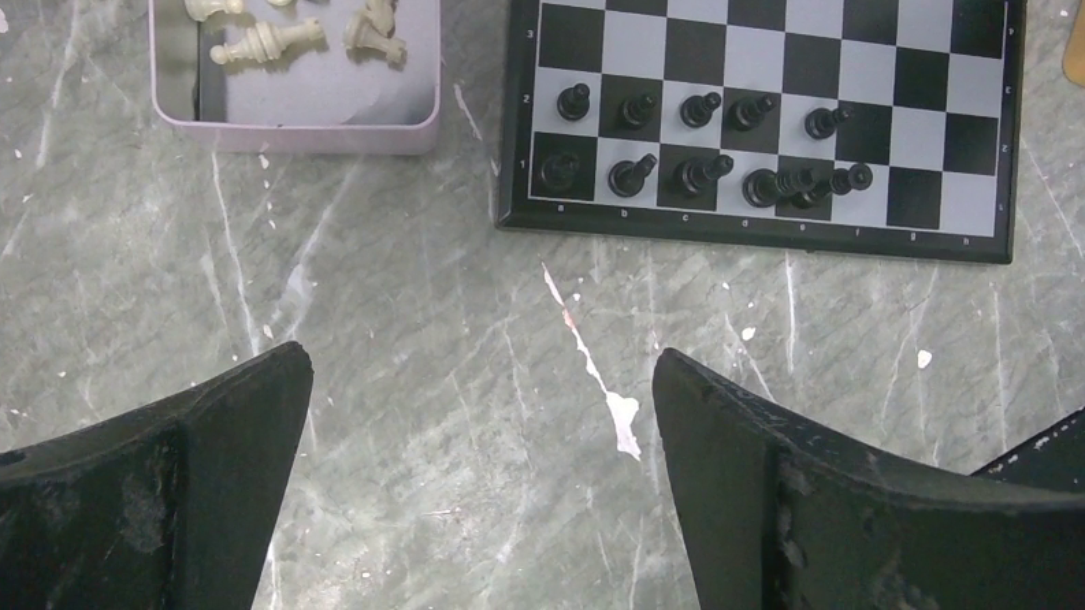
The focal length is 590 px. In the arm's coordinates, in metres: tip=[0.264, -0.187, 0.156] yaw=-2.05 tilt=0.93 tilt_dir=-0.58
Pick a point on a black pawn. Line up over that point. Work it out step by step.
Black pawn: at (575, 96)
Going straight down, the gripper lands at: (454, 329)
Error right in the image ≈ 0.052 m
Error up in the image ≈ 0.108 m
Image right, in the arm's axes = (cos(yaw), sin(yaw)) = (cos(-2.05), sin(-2.05)) = (-0.461, -0.887)
Image up, in the arm's axes = (-sin(yaw), cos(yaw)) = (0.887, -0.461)
Move = error right × image right + error up × image up = 0.052 × (-0.461, -0.887) + 0.108 × (0.887, -0.461) = (0.072, -0.096) m
New position = tip + move = (0.264, -0.187) + (0.072, -0.096) = (0.336, -0.283) m
Distance to move = √(0.072² + (-0.096)²) = 0.120 m
Lined up to begin with (within 0.02 m)? 0.120 ≥ 0.02, so no
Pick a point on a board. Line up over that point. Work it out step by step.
Board: at (881, 34)
Going straight down, the gripper lands at: (454, 329)
Error right in the image ≈ 0.220 m
Error up in the image ≈ 0.155 m
Image right, in the arm's axes = (cos(yaw), sin(yaw)) = (cos(-2.05), sin(-2.05)) = (-0.461, -0.887)
Image up, in the arm's axes = (-sin(yaw), cos(yaw)) = (0.887, -0.461)
Move = error right × image right + error up × image up = 0.220 × (-0.461, -0.887) + 0.155 × (0.887, -0.461) = (0.036, -0.267) m
New position = tip + move = (0.264, -0.187) + (0.036, -0.267) = (0.300, -0.454) m
Distance to move = √(0.036² + (-0.267)²) = 0.269 m
Lined up to begin with (within 0.02 m)? 0.269 ≥ 0.02, so no
